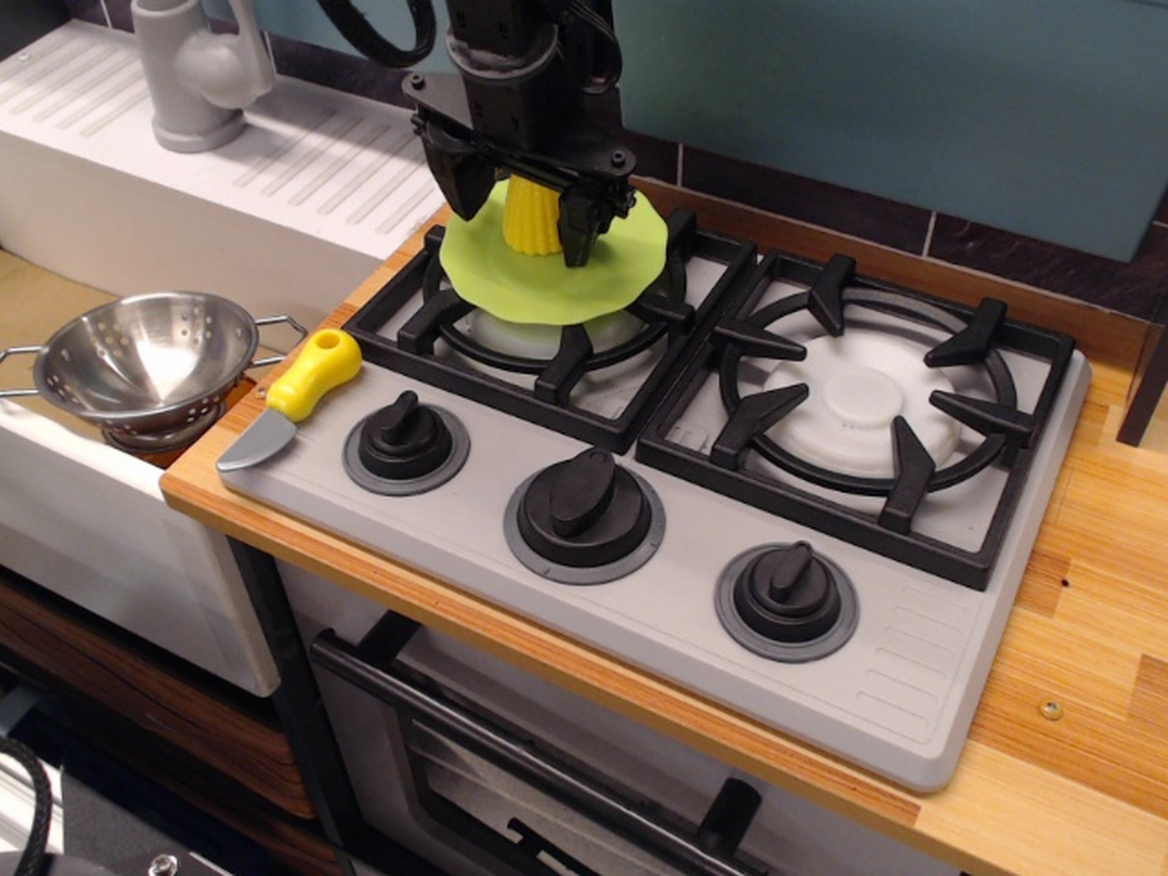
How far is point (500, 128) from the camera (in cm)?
45.0
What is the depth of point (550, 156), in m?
0.46
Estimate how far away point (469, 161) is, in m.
0.51
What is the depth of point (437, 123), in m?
0.48
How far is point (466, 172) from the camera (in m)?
0.52
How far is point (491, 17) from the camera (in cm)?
39.1
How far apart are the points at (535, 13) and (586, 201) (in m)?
0.10
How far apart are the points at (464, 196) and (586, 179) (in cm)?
8.1
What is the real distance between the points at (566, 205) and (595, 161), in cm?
2.5
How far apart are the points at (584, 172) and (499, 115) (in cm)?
4.2
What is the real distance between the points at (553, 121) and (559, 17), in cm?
6.5
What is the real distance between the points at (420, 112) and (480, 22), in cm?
9.4
